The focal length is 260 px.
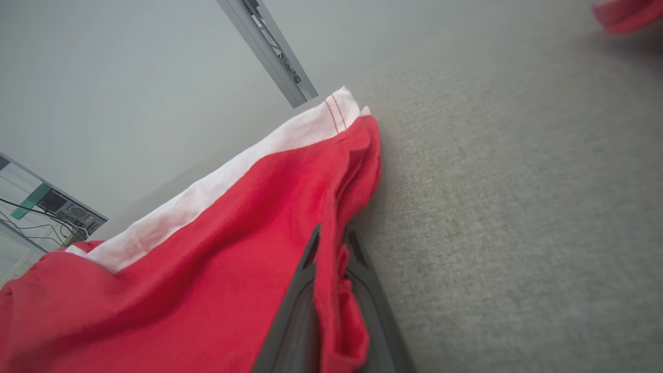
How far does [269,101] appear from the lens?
24.57 inches

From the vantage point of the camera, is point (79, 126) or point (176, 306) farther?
point (79, 126)

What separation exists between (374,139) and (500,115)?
65 mm

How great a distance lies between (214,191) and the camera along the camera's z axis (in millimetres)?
166

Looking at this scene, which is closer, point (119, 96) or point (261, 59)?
point (261, 59)

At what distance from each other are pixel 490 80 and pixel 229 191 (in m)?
0.175

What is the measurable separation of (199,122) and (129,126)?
213mm

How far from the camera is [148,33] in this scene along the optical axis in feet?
1.734

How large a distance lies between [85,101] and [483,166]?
0.940 meters

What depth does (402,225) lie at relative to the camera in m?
0.116

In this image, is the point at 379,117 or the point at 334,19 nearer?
the point at 379,117

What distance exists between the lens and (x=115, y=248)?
0.571ft

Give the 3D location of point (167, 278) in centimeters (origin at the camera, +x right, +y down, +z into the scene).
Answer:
(-8.8, 3.9, 13.6)

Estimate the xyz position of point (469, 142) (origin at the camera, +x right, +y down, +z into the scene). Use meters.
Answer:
(0.071, -0.032, 0.128)

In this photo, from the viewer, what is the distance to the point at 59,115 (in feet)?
2.274

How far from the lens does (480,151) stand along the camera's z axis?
121 mm

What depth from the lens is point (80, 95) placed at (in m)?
0.642
